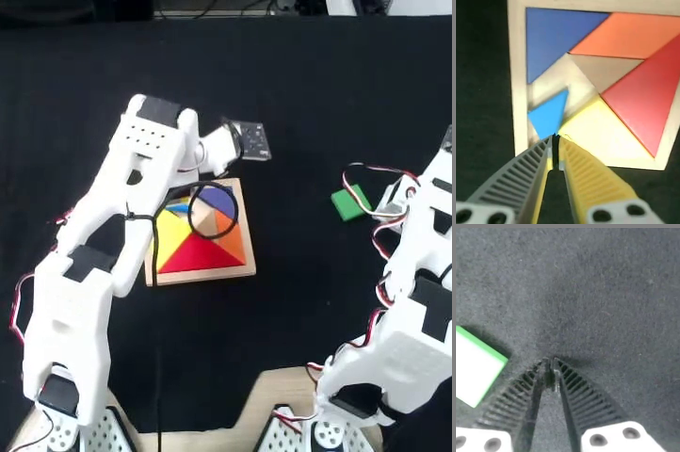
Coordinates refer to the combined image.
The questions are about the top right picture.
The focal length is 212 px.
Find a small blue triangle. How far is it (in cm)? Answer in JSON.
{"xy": [548, 114], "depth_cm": 15.5}
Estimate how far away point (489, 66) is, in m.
0.152
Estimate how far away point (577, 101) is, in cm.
15.7
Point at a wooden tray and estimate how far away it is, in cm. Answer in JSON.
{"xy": [518, 93], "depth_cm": 15.0}
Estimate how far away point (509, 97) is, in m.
0.162
